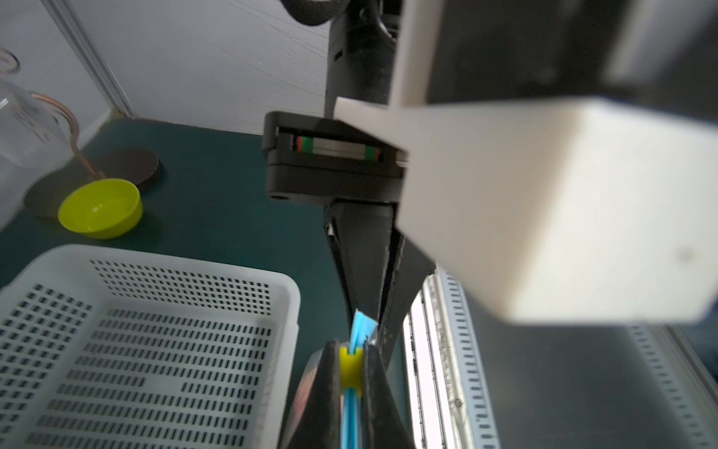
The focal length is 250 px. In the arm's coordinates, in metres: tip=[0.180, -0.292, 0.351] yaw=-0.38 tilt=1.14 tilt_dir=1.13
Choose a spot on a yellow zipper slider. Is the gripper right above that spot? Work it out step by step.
Yellow zipper slider: pixel (352, 369)
Spot straight below the gripper: (324, 410)
Gap right in the picture ≈ -0.003 m
Gap up in the picture ≈ -0.004 m
Picture right, in the arm's axes = (cos(yaw), sin(yaw)) = (cos(-0.38), sin(-0.38)) = (0.929, -0.371)
Picture up, in the arm's axes = (-sin(yaw), cos(yaw)) = (0.371, 0.929)
Move = gap right * picture right + gap up * picture up = -0.003 * (0.929, -0.371) + (-0.004) * (0.371, 0.929) = (-0.004, -0.003) m
New position = tip + move = (0.180, -0.292) + (-0.004, -0.003) = (0.176, -0.295) m
Length of the move = sqrt((-0.004)^2 + (-0.003)^2) = 0.005 m
Lined up (within 0.02 m)? 0.005 < 0.02, so yes
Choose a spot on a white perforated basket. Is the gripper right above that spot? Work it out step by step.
White perforated basket: pixel (135, 341)
Spot straight below the gripper: (324, 410)
Gap right in the picture ≈ -0.284 m
Gap up in the picture ≈ 0.075 m
Picture right, in the arm's axes = (cos(yaw), sin(yaw)) = (cos(-0.38), sin(-0.38)) = (0.929, -0.371)
Picture up, in the arm's axes = (-sin(yaw), cos(yaw)) = (0.371, 0.929)
Move = gap right * picture right + gap up * picture up = -0.284 * (0.929, -0.371) + 0.075 * (0.371, 0.929) = (-0.236, 0.175) m
New position = tip + move = (0.180, -0.292) + (-0.236, 0.175) = (-0.056, -0.117) m
Length of the move = sqrt((-0.236)^2 + 0.175^2) = 0.294 m
Lined up (within 0.02 m)? 0.294 >= 0.02, so no
